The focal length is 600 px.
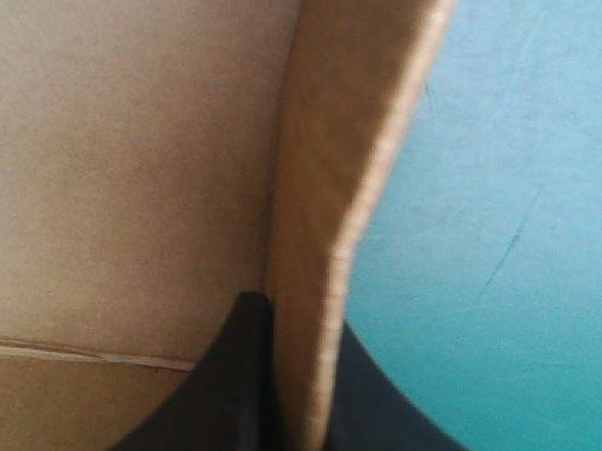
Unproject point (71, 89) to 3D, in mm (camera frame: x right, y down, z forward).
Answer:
(-63, -38, 162)

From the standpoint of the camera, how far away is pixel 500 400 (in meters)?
0.207

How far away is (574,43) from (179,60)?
0.112 meters

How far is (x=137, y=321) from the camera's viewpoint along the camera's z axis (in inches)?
7.32

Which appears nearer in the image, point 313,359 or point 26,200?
point 313,359

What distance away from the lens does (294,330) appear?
10.1cm

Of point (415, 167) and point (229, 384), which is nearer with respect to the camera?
point (229, 384)

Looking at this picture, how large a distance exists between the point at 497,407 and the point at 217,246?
10.8 cm

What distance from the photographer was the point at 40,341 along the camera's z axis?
0.186 metres

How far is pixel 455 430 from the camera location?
20.9cm

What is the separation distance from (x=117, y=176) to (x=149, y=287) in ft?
0.118

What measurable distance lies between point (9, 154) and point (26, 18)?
0.038 metres

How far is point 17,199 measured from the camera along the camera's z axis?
171 millimetres

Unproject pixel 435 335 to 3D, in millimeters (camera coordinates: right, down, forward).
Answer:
(43, 35, 197)

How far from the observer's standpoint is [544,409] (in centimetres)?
20.9

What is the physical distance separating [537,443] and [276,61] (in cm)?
15.4

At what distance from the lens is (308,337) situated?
0.099 metres

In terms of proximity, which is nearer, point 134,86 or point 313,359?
point 313,359

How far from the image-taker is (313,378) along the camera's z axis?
8.9 centimetres

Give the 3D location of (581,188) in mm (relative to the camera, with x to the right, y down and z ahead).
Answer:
(85, -11, 185)

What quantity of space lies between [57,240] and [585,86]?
6.31 inches
